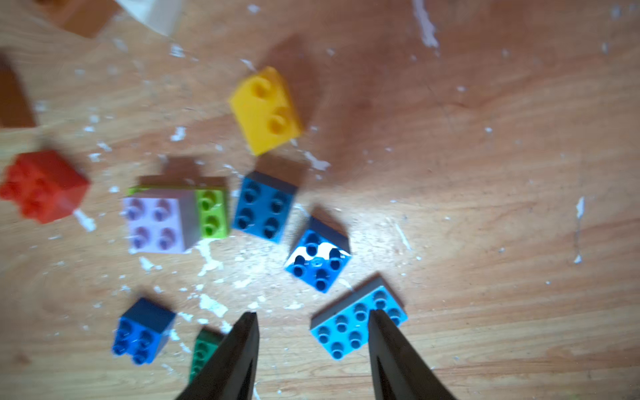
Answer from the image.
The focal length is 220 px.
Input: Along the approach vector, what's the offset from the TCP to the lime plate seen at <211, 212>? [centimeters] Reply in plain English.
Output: Looks like 6.3 centimeters.
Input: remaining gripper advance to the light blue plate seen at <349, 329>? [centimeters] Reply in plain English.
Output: Around 4.2 centimeters forward.
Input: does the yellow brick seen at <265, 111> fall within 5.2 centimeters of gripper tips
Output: no
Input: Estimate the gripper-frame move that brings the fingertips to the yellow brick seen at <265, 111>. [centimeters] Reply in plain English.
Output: Move the gripper 2.4 centimeters left, 7.3 centimeters up and 5.1 centimeters forward.
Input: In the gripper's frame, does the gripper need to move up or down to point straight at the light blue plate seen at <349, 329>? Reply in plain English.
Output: Shift down.
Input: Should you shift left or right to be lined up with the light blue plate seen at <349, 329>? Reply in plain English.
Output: Going by the photo, right.
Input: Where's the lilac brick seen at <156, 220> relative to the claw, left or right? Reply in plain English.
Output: Left!
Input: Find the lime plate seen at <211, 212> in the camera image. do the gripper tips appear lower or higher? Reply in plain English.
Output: In the camera image, the gripper tips appear lower than the lime plate seen at <211, 212>.
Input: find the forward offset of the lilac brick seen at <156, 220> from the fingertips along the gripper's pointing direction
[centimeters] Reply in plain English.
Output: 4.3 centimeters.
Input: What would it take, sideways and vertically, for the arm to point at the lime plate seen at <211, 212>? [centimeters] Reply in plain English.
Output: I'd say 6.8 centimeters left and 1.3 centimeters up.
